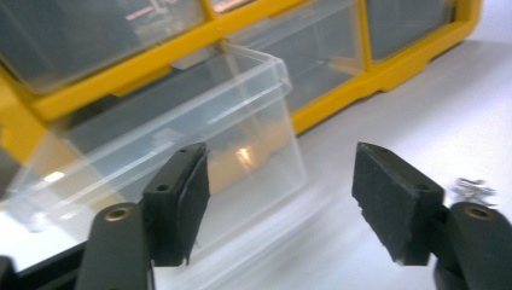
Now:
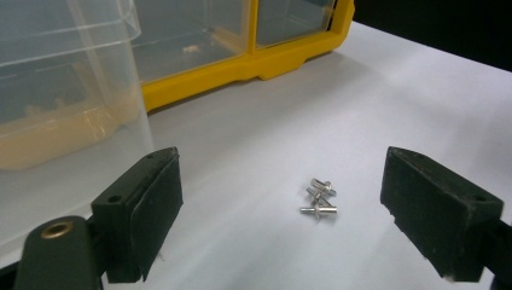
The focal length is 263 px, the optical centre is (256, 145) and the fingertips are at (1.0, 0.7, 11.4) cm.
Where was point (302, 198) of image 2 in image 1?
[450, 199]
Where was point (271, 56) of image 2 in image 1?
[390, 67]
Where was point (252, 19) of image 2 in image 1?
[365, 40]
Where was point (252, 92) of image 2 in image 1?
[376, 105]
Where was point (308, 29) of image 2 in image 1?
[427, 28]
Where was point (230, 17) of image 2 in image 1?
[342, 44]
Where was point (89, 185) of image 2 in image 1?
[259, 201]
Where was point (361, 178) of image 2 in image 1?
out of view
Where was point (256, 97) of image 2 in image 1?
[381, 109]
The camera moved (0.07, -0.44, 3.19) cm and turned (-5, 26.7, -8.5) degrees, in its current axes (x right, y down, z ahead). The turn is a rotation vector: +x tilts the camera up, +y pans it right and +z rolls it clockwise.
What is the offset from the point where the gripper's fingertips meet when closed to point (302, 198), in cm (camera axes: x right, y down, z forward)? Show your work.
Same point in image 1: (450, 199)
Lens distortion: small
With the camera's turn undone = (450, 199) rotated by (5, -26.7, 8.5) degrees = (294, 182)
Disparity in y = 182 - 198 = -16 px
Pixels from centre = 182 - 145 = 37 px
Depth = (focal length × move down - pixels from centre × move ahead) / disparity = (263 × (-0.44) - 37 × 3.19) / (-16) = (-115.72 - 118.03) / (-16) = -233.75 / (-16) = 14.6 cm
Right of the camera = (x - centre x) × depth / focal length = (302 - 256) × 14.6 / 263 = 2.6 cm
Down from the camera = (y - centre y) × depth / focal length = (198 - 145) × 14.6 / 263 = 2.9 cm
From the fingertips = (right, down, depth) - fingertips = (2.6, 2.9, 14.6) - (1.0, 0.7, 11.4) = (1.6, 2.2, 3.2) cm
Would closing now pinch that exact spot? no
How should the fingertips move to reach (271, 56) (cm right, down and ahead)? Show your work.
Same point in image 1: (390, 67)
Lens distortion: small
With the camera's turn undone = (390, 67) rotated by (5, -26.7, 8.5) degrees = (270, 62)
Disparity in y = 62 - 56 = 6 px, too small to triangulate
Estimated depth ≈ 23.6 cm
Right of the camera = (x - centre x) × depth / focal length = (271 - 256) × 23.6 / 263 = 1.3 cm
Down from the camera = (y - centre y) × depth / focal length = (56 - 145) × 23.6 / 263 = -8.0 cm
From the fingertips = (right, down, depth) - fingertips = (1.3, -8.0, 23.6) - (1.0, 0.7, 11.4) = (0.3, -8.7, 12.2) cm
Would closing now pinch that exact spot? no
